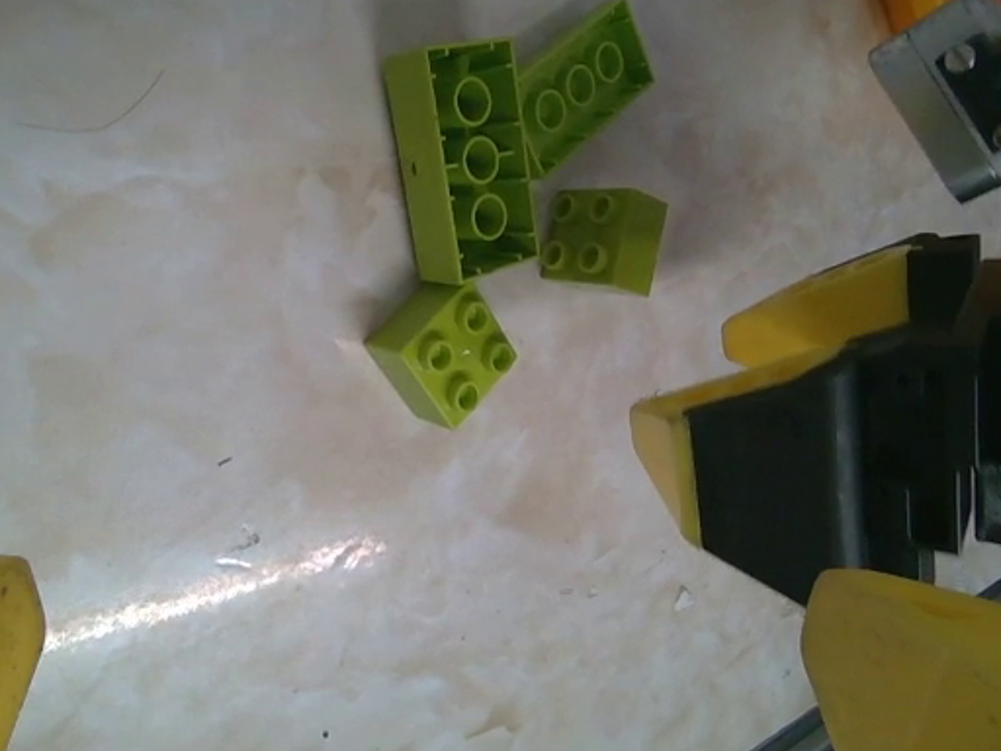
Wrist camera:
> how wide would u say the lego at pixel <440, 349> is
About 1.4 inches, judging by the image.
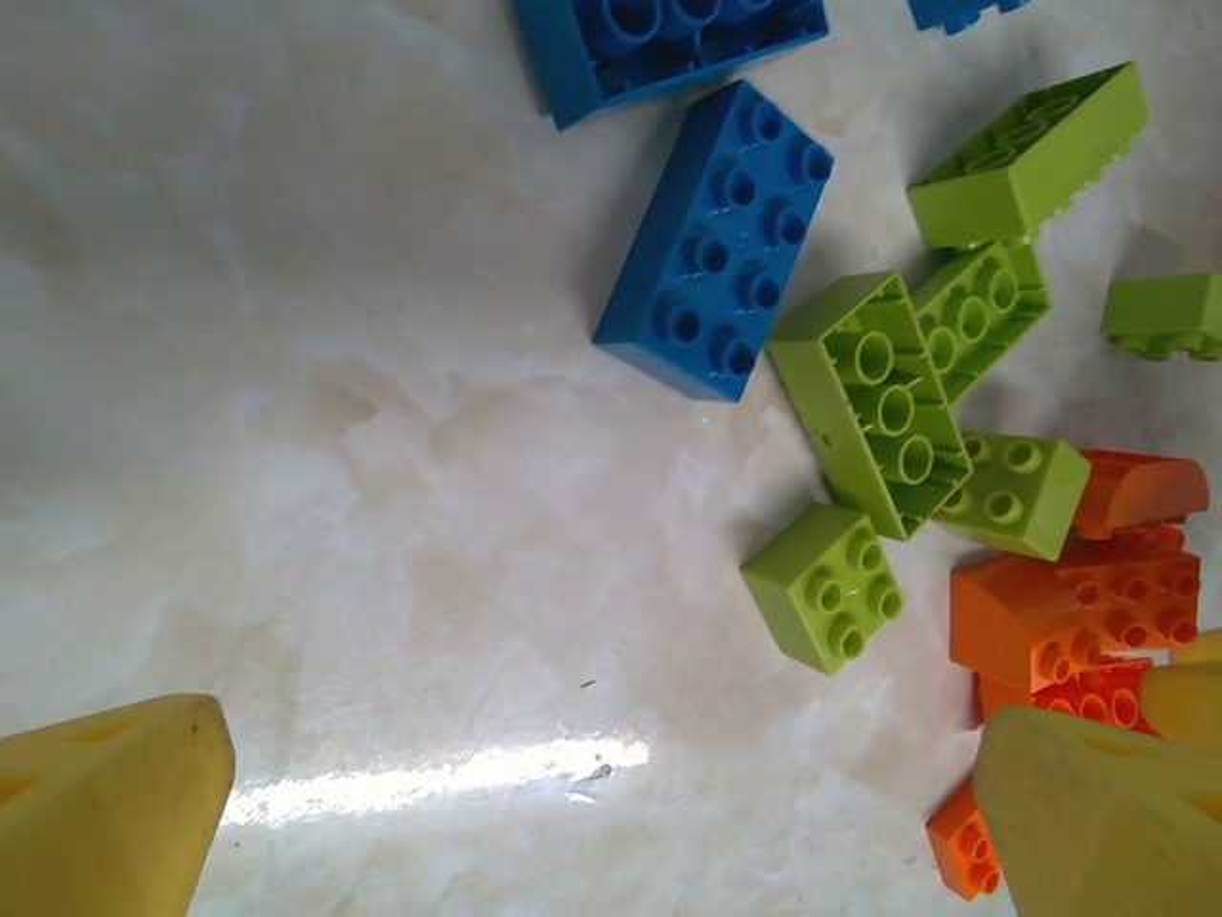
> how wide would u say the blue brick at pixel <690, 316> is
About 1.4 inches, judging by the image.
